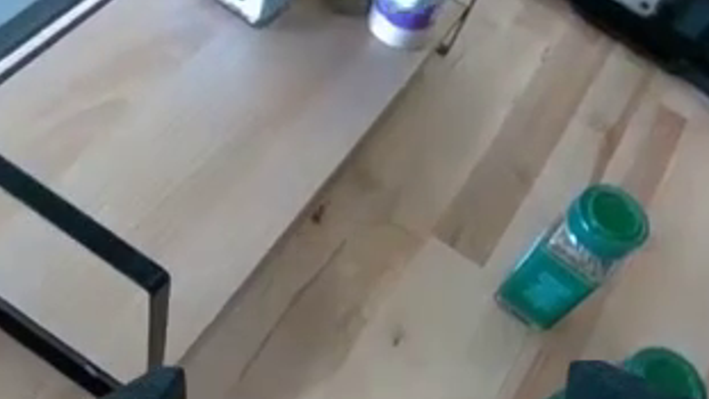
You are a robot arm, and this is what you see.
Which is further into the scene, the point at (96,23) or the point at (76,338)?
The point at (96,23)
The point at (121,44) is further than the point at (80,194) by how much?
About 2.8 inches
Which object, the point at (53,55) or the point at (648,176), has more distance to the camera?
The point at (648,176)
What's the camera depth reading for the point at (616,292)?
About 21.4 inches
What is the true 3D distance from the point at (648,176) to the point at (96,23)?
About 17.4 inches
